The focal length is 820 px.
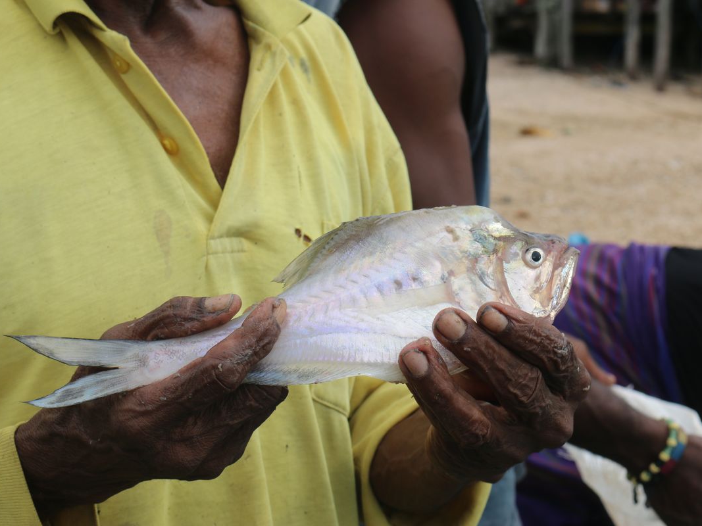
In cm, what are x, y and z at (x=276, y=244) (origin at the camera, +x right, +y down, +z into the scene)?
(-14, -3, 152)

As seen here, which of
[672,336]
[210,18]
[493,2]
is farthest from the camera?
[493,2]

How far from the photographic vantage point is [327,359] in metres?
1.29

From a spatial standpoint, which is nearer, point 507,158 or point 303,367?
point 303,367

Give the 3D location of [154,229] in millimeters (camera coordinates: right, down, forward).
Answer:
(-335, -57, 1403)

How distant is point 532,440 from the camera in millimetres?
1386

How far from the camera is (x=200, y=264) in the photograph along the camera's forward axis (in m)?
1.44

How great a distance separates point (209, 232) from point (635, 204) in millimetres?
6728

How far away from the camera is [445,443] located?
1.46 metres

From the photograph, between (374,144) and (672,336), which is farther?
(672,336)

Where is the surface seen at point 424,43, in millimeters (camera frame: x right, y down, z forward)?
(198, -598, 2238)

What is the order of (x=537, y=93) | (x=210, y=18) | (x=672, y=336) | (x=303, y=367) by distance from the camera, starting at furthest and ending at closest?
1. (x=537, y=93)
2. (x=672, y=336)
3. (x=210, y=18)
4. (x=303, y=367)

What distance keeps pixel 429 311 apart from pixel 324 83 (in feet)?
2.09

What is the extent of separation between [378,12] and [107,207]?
114cm

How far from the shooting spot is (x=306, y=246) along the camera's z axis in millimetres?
1570

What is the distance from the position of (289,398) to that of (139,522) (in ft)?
1.12

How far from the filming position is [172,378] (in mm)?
1134

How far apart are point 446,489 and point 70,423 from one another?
728 millimetres

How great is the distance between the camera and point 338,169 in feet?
5.55

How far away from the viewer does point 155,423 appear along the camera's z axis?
3.75ft

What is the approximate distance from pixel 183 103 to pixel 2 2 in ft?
1.16

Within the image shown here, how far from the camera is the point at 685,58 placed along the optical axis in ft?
48.6
